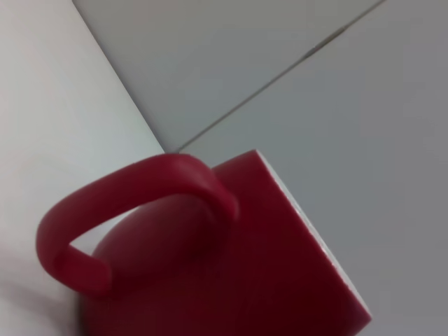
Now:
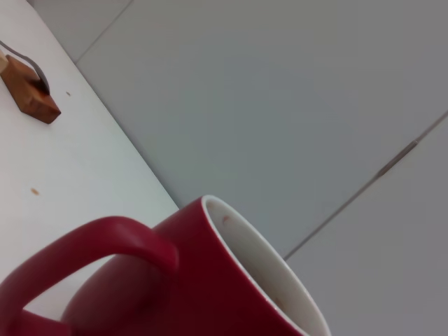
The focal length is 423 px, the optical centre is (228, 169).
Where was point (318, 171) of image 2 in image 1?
[255, 51]
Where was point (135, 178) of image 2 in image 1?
[75, 33]
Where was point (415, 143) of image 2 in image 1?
[343, 29]
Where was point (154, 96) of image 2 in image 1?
out of view
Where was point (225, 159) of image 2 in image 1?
[169, 32]
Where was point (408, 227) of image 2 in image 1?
[325, 107]
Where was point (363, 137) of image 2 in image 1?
[301, 22]
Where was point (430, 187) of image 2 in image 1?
[350, 73]
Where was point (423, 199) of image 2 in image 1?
[343, 83]
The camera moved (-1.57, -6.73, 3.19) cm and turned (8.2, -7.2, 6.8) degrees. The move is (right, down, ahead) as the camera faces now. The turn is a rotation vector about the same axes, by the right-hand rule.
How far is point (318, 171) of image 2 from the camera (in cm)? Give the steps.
Same point in image 1: (255, 51)
Lens distortion: small
Without the rotation = (255, 51) rotated by (-8.2, 7.2, -6.8) degrees = (297, 107)
Shift in y = 107 - 171 = -64 px
Pixels from centre = 107 - 169 = -62 px
Depth = (focal length * move down - pixels from centre * move ahead) / shift = (423 * (-6.73) - (-62) * 3.19) / (-64) = (-2846.79 - (-197.78)) / (-64) = -2649.01 / (-64) = 41.4 cm
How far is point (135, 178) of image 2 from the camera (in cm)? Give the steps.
Same point in image 1: (75, 33)
Lens distortion: small
Without the rotation = (75, 33) rotated by (-8.2, 7.2, -6.8) degrees = (126, 115)
Shift in y = 115 - 178 = -63 px
Pixels from centre = 115 - 169 = -54 px
Depth = (focal length * move down - pixels from centre * move ahead) / shift = (423 * (-6.73) - (-54) * 3.19) / (-63) = (-2846.79 - (-172.26)) / (-63) = -2674.53 / (-63) = 42.5 cm
